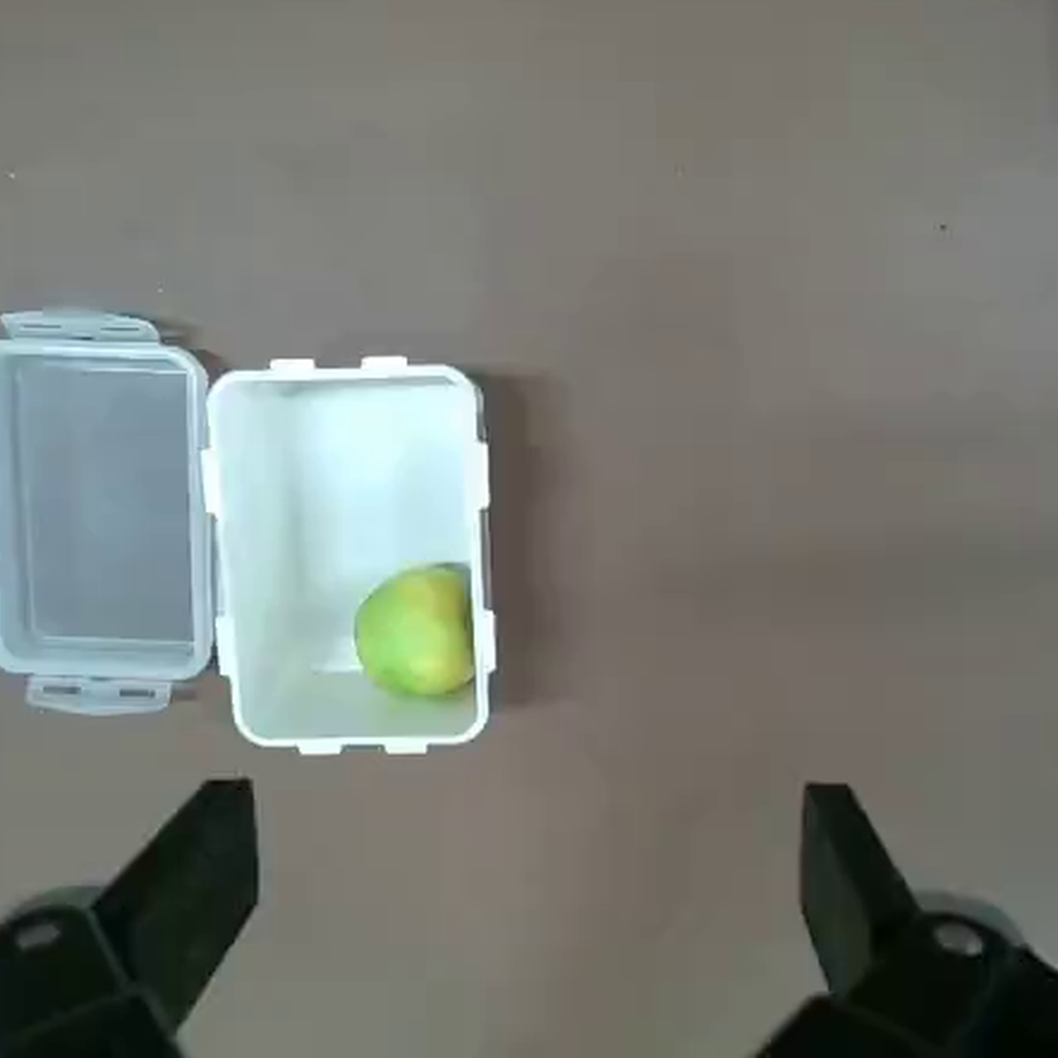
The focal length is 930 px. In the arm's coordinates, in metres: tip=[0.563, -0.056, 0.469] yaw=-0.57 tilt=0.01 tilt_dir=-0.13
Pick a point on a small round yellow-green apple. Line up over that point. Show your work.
Small round yellow-green apple: pixel (417, 630)
Where the gripper would land: (576, 487)
Error right in the image: about -0.097 m
Error up in the image: about -0.080 m
Image right, in the arm's axes = (cos(yaw), sin(yaw)) = (cos(-0.57), sin(-0.57)) = (0.842, -0.540)
Image up, in the arm's axes = (-sin(yaw), cos(yaw)) = (0.540, 0.842)
Move = error right * image right + error up * image up = -0.097 * (0.842, -0.540) + (-0.080) * (0.540, 0.842) = (-0.125, -0.015) m
New position = tip + move = (0.563, -0.056) + (-0.125, -0.015) = (0.438, -0.071) m
Distance to move = sqrt((-0.125)^2 + (-0.015)^2) = 0.126 m
Lined up before the move (within 0.02 m)? 0.126 >= 0.02, so no
